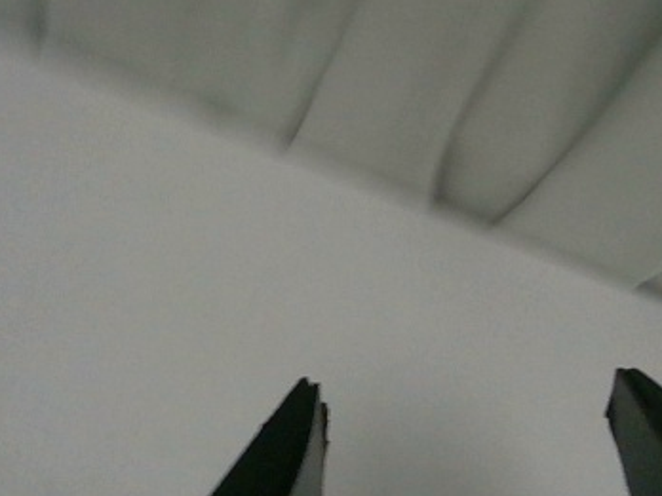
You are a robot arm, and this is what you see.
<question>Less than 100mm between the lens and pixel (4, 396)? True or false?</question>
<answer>False</answer>
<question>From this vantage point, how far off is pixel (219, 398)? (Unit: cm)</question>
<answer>Roughly 29.9cm</answer>
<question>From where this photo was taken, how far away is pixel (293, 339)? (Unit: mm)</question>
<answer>Roughly 328mm</answer>
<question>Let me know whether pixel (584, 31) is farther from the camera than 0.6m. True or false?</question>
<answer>False</answer>
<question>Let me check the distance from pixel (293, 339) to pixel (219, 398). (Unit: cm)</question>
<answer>Roughly 4.4cm</answer>
